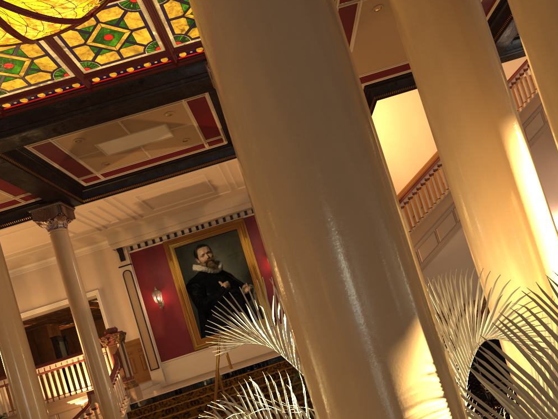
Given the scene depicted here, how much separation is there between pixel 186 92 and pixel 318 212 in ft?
23.4

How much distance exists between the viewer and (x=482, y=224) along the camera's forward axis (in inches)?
76.5

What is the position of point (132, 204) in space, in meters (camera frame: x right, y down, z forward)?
(-3.75, -0.08, 13.03)

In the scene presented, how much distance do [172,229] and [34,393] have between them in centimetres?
853

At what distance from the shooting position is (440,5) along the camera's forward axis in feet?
6.86

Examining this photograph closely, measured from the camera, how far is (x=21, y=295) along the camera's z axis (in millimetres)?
15150

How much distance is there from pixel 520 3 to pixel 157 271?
14.4 m

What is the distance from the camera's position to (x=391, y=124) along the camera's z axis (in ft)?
52.2

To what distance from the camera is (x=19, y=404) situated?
638cm

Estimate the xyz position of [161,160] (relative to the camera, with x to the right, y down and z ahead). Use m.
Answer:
(-2.43, -0.98, 10.64)

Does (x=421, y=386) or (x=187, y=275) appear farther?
(x=187, y=275)

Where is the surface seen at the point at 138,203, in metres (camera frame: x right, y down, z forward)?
(-3.60, -0.12, 13.04)

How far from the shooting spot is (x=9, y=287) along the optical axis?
6897mm

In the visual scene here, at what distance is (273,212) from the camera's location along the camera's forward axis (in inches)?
44.2

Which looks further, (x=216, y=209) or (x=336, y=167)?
(x=216, y=209)

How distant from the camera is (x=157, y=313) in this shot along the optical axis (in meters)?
14.6

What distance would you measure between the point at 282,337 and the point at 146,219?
44.3 feet

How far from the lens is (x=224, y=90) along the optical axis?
1234mm

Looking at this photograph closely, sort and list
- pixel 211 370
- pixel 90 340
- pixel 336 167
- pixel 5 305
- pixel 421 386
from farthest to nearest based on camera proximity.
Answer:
pixel 211 370 → pixel 90 340 → pixel 5 305 → pixel 336 167 → pixel 421 386

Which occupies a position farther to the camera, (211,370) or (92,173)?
(211,370)

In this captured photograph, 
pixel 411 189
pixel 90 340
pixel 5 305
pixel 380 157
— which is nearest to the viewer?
pixel 380 157

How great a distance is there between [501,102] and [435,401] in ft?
4.67

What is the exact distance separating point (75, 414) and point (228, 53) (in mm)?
11514
